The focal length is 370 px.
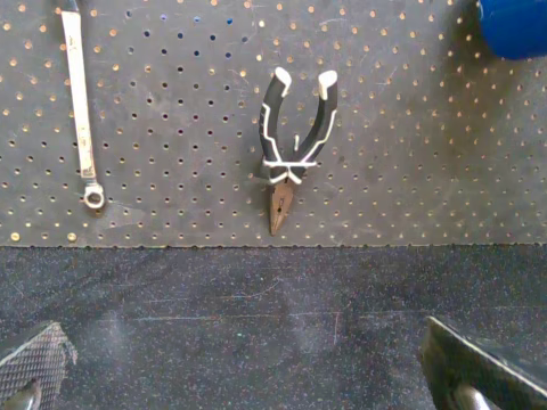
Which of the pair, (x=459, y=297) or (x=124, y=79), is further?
(x=459, y=297)

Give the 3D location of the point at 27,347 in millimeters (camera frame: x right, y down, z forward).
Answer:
(-54, 31, 75)

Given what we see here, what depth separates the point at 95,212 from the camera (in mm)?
334

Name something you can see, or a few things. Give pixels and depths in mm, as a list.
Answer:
- tape roll (537, 23): 288 mm

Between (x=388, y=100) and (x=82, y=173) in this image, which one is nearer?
(x=82, y=173)

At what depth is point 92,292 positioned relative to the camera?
0.300 m

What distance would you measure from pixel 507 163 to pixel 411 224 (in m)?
0.111

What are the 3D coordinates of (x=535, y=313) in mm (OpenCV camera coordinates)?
(233, 98, 355)

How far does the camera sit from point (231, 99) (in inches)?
12.39

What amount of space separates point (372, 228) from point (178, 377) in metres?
0.250

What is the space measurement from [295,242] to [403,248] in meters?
0.123

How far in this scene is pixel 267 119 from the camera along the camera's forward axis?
0.989 feet

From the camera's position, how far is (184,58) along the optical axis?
292 mm

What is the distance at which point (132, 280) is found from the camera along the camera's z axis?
1.047ft

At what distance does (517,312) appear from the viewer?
0.354 m

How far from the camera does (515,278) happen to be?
40.1 centimetres

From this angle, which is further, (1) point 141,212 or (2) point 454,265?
(2) point 454,265

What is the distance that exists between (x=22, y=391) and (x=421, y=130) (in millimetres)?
368
